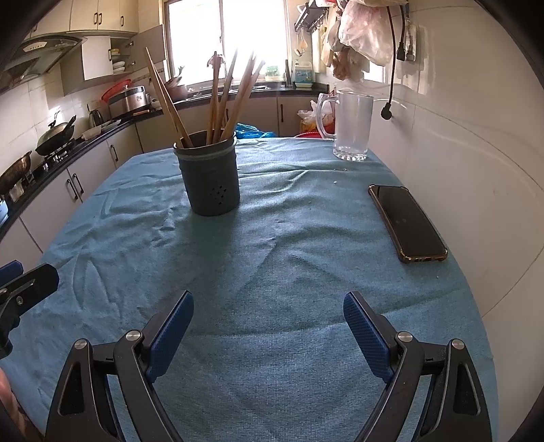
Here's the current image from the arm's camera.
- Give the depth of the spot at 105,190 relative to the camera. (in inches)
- Depth: 14.9 inches.
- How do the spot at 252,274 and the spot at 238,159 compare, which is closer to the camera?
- Going with the spot at 252,274.
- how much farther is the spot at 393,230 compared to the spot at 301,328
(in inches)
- Close to 2.8 inches.
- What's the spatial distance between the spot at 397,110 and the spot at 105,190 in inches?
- roughly 32.3 inches
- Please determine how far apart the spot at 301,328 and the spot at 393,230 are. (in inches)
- Looks like 6.9 inches.
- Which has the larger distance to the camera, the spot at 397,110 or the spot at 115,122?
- The spot at 115,122.
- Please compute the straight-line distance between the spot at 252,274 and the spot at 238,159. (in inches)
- Just about 11.5 inches.
